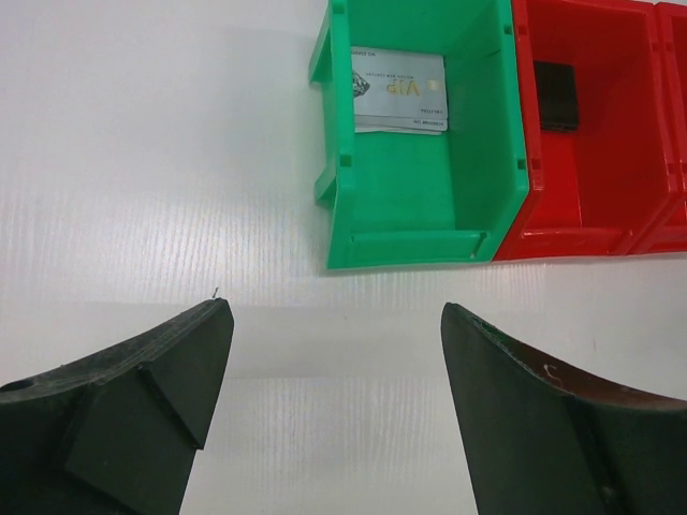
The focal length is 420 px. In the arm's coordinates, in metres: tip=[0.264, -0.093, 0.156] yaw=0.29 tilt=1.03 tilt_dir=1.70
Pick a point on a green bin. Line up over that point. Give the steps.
Green bin: at (413, 199)
Where the gripper would land: (286, 306)
Gap right in the picture: about 0.093 m
Gap up in the picture: about 0.081 m
Picture right, in the arm's axes = (cos(yaw), sin(yaw)) = (cos(0.29), sin(0.29)) = (0.958, 0.286)
Picture up, in the arm's axes = (-sin(yaw), cos(yaw)) = (-0.286, 0.958)
Move = gap right * picture right + gap up * picture up = 0.093 * (0.958, 0.286) + 0.081 * (-0.286, 0.958) = (0.066, 0.104) m
New position = tip + move = (0.264, -0.093) + (0.066, 0.104) = (0.330, 0.011) m
Distance to move = sqrt(0.066^2 + 0.104^2) = 0.123 m
Lined up to begin with (within 0.02 m)? 0.123 >= 0.02, so no
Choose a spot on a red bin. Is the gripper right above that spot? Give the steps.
Red bin: at (602, 176)
Where the gripper would land: (286, 306)
Gap right in the picture: about 0.247 m
Gap up in the picture: about 0.105 m
Picture right, in the arm's axes = (cos(yaw), sin(yaw)) = (cos(0.29), sin(0.29)) = (0.958, 0.286)
Picture up, in the arm's axes = (-sin(yaw), cos(yaw)) = (-0.286, 0.958)
Move = gap right * picture right + gap up * picture up = 0.247 * (0.958, 0.286) + 0.105 * (-0.286, 0.958) = (0.207, 0.171) m
New position = tip + move = (0.264, -0.093) + (0.207, 0.171) = (0.471, 0.078) m
Distance to move = sqrt(0.207^2 + 0.171^2) = 0.268 m
Lined up (within 0.02 m)? 0.268 >= 0.02, so no
